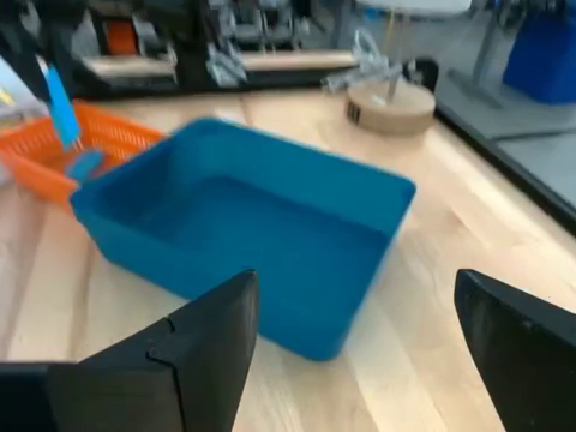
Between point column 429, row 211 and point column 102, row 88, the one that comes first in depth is point column 429, row 211.
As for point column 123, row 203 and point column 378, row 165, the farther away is point column 378, row 165.
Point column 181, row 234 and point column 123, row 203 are 6.1 centimeters apart.
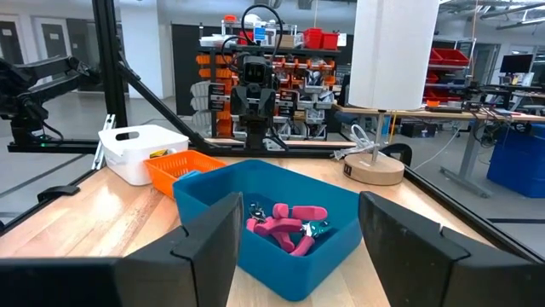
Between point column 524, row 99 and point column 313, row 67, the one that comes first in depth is point column 313, row 67.
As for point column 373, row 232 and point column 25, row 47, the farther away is point column 25, row 47.
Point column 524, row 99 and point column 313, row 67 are 406.5 centimeters apart.
